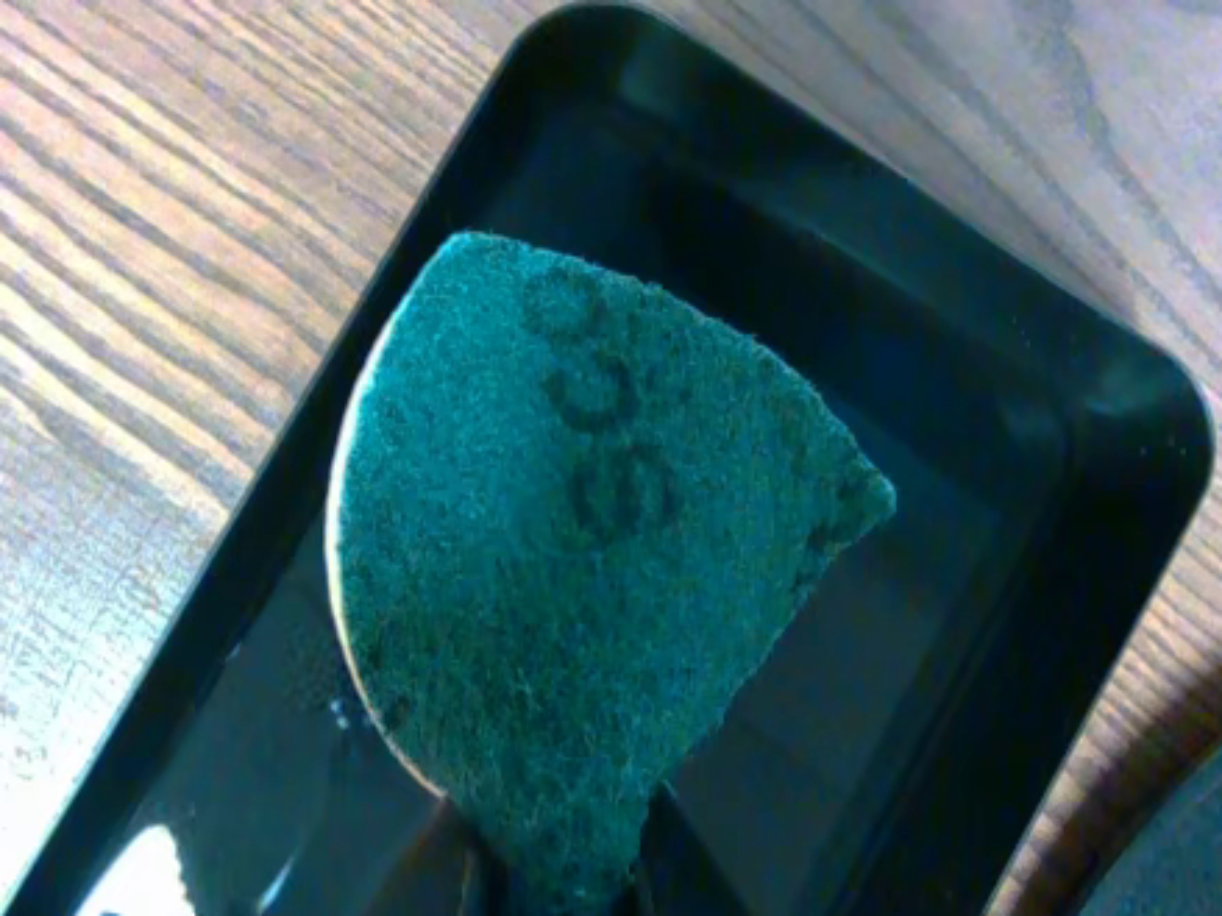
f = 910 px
From the viewpoint of this photo, the green sponge is 84 mm away.
The green sponge measures 44 mm across.
The vector from the green sponge located at [602, 485] to the small rectangular black tray located at [636, 157] has a length of 169 mm.
The camera sees the small rectangular black tray at a depth of 228 mm.
